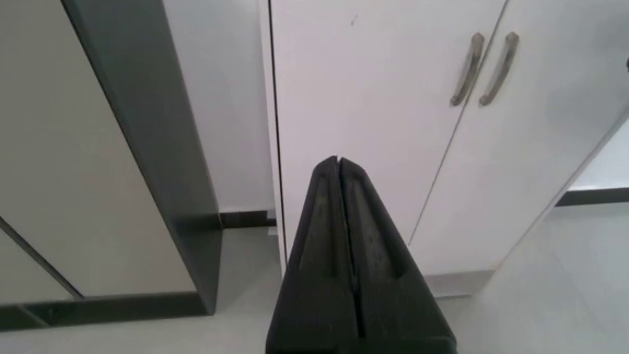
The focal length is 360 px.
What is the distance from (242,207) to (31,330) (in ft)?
1.770

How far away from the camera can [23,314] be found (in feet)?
2.357

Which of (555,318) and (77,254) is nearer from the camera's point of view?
(77,254)

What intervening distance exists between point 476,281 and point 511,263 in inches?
7.50

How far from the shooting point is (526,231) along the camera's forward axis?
0.679 m

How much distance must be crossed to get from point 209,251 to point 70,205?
35.5 cm

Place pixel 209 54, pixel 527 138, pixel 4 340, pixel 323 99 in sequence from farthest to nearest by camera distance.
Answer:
pixel 4 340
pixel 209 54
pixel 527 138
pixel 323 99

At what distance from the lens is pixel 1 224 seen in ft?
1.686

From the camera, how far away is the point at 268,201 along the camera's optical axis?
3.041 ft

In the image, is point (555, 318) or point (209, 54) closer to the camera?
point (209, 54)

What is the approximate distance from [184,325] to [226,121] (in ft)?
1.543

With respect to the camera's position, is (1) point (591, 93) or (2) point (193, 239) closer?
(1) point (591, 93)

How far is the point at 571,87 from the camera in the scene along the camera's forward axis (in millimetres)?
447

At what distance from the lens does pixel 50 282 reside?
0.640 meters

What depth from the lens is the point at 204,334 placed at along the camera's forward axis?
789mm

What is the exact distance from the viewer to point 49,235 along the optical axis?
545 millimetres

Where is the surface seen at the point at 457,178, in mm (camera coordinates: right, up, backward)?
(218, -3, -549)

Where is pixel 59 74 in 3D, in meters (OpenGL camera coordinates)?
(-0.261, 0.104, -0.361)

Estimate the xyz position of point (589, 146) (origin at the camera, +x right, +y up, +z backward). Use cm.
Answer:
(40.3, 4.4, -52.8)

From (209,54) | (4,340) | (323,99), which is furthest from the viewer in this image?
(4,340)

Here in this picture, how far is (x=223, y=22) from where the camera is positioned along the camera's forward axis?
1.959 ft

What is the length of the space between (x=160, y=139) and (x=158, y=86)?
0.078 metres

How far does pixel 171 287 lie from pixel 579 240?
1.073 meters
